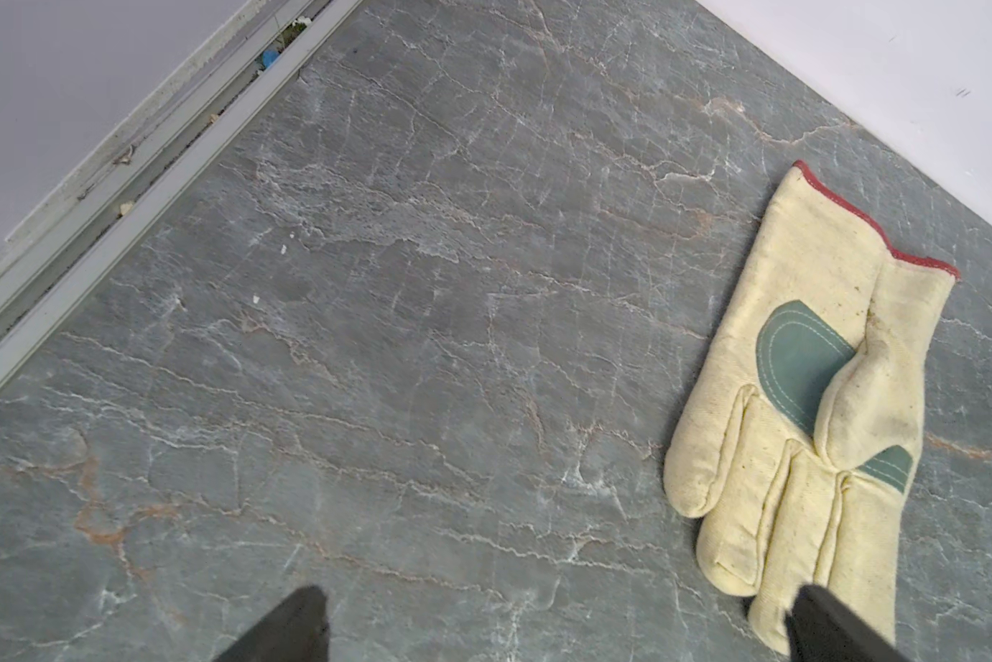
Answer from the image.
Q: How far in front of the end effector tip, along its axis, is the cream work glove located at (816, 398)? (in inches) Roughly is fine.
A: Approximately 6 inches.
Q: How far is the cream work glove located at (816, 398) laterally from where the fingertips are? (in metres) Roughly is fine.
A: 0.15 metres right.
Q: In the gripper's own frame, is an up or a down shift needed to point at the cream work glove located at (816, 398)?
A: Down.
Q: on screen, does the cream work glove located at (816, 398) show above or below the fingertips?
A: Above.
